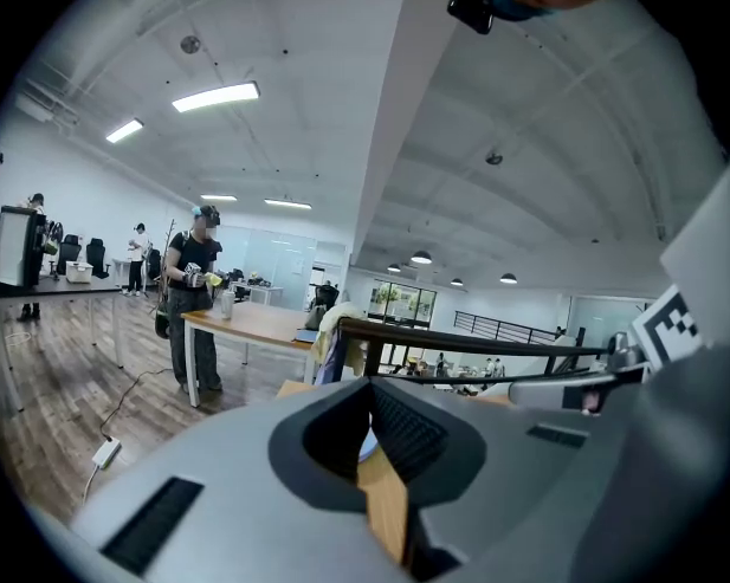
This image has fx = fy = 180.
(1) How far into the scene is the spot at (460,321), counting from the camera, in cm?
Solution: Maybe 667.3 cm.
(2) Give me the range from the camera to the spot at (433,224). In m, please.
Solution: 4.386 m from the camera.
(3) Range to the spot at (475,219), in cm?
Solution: Maybe 373.1 cm.
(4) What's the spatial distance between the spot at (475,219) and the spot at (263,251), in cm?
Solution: Around 558.6 cm, point to point.
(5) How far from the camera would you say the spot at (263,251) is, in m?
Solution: The camera is 4.476 m from the spot at (263,251).
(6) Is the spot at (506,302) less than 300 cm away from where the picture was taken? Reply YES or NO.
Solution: NO.
